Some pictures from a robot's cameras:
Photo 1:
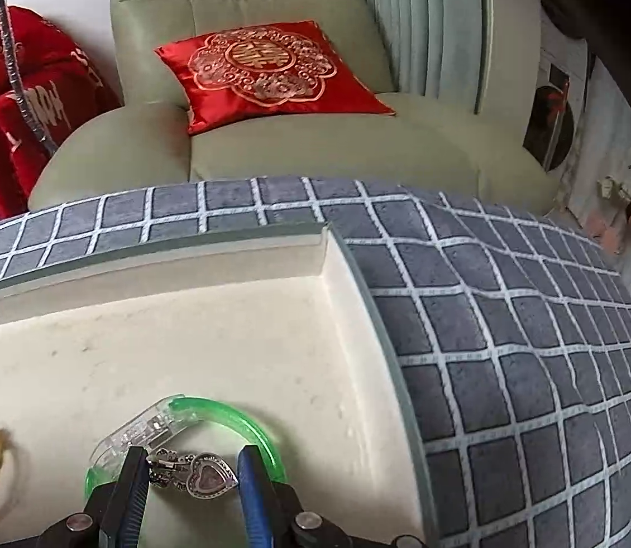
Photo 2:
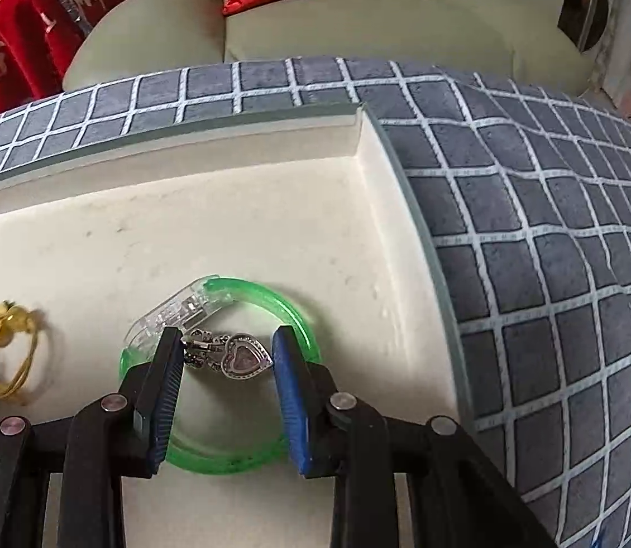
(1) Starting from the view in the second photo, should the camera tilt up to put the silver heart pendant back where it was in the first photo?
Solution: Yes
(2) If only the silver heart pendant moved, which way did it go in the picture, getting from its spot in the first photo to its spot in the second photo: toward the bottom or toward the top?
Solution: Toward the top
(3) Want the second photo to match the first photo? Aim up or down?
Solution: Up
